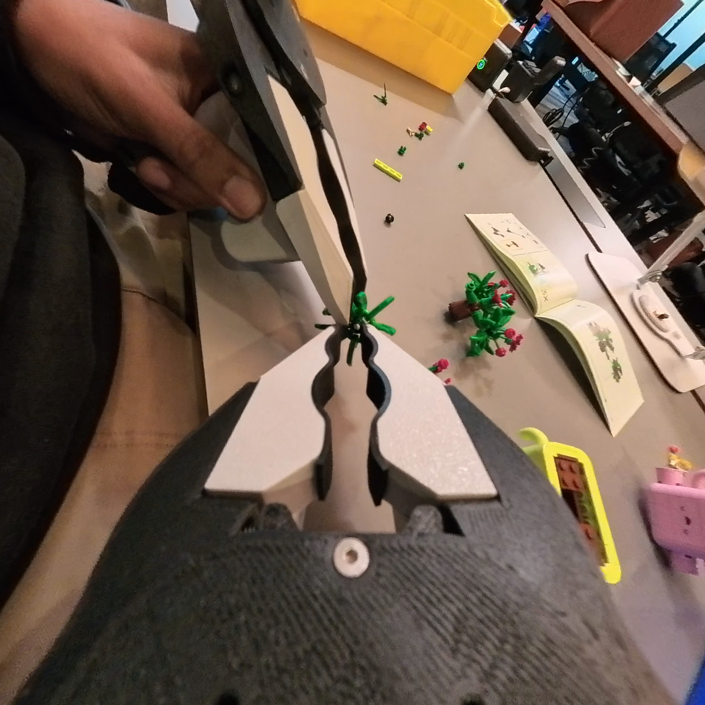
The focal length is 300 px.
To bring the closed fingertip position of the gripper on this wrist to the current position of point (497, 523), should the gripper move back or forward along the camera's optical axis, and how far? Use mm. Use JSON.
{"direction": "back", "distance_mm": 94}

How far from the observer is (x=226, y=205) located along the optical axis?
13.3 centimetres

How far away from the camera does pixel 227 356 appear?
156 mm

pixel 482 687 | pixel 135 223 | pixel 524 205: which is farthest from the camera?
pixel 524 205

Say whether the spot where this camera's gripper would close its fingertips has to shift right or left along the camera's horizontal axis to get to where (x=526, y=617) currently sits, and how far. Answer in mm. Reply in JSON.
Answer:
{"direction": "right", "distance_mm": 26}

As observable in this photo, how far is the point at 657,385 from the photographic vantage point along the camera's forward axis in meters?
0.361

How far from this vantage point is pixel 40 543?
11.3 centimetres

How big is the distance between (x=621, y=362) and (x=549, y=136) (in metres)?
0.619

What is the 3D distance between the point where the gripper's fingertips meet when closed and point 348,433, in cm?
6.2

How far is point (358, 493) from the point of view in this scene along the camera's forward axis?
0.511 ft

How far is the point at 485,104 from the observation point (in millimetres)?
548

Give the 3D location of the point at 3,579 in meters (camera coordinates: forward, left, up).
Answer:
(0.092, 0.109, -0.071)

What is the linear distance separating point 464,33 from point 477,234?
0.318 meters

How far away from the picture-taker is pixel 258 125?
106mm

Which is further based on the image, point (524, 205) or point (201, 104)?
point (524, 205)

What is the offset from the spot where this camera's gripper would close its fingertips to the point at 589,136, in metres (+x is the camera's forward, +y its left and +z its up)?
(1.491, -1.315, 1.185)

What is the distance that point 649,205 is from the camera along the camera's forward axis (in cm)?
204.1

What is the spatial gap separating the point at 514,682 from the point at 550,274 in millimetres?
377

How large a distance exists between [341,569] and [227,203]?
5.63 inches

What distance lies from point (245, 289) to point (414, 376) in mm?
125

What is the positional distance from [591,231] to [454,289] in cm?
42.6

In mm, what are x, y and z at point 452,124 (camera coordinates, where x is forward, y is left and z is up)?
(437, -147, 337)

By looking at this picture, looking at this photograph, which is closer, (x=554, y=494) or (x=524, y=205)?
(x=554, y=494)

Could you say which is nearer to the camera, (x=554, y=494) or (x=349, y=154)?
(x=554, y=494)

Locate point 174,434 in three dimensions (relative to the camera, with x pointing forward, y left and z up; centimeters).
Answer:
(16.0, 9.6, -4.4)

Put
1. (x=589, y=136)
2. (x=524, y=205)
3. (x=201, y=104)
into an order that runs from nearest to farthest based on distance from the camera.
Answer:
(x=201, y=104), (x=524, y=205), (x=589, y=136)

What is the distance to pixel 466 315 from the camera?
0.773ft
